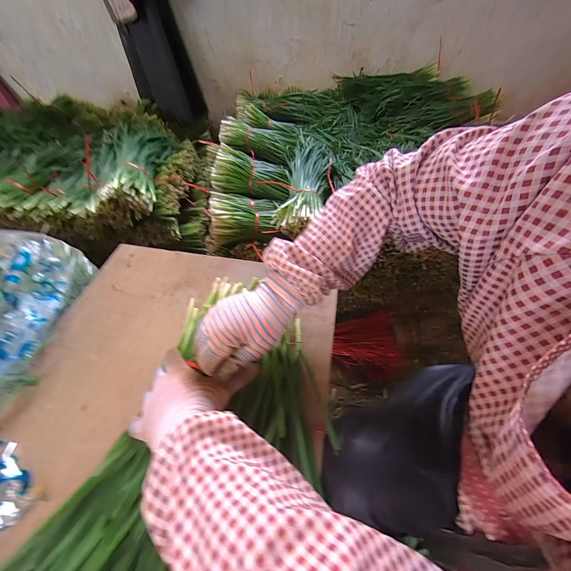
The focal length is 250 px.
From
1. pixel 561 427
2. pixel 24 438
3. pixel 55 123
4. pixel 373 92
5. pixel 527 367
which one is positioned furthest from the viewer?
pixel 373 92

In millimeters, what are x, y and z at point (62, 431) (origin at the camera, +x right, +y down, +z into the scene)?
(-309, 202, 341)

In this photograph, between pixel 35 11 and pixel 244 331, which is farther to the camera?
pixel 35 11

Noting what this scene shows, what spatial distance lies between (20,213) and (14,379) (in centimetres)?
53.0

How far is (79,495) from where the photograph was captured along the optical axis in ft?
0.92

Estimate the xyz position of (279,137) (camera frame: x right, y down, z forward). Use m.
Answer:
(-0.021, -0.545, 0.905)

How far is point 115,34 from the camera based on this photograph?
3.470 feet

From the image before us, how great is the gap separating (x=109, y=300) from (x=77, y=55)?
4.722ft

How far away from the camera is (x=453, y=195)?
213 mm

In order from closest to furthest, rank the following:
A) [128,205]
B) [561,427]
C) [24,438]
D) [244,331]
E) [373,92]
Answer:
[561,427] < [244,331] < [24,438] < [128,205] < [373,92]

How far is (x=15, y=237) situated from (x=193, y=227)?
18.00 inches

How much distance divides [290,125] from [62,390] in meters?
1.16

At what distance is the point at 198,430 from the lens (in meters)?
0.21

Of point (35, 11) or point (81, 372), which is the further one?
point (35, 11)

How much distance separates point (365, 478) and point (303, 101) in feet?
4.47

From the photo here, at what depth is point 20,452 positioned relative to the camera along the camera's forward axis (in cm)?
32.4

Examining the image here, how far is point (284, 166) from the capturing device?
891 mm

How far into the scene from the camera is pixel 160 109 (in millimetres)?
1260

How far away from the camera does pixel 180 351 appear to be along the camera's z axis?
13.54 inches

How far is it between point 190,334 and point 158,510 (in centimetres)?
20.2

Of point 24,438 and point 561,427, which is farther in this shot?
point 24,438

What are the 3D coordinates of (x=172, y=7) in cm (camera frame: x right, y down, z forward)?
(-45.7, -111.8, 99.2)

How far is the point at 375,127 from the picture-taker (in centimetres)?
117.2
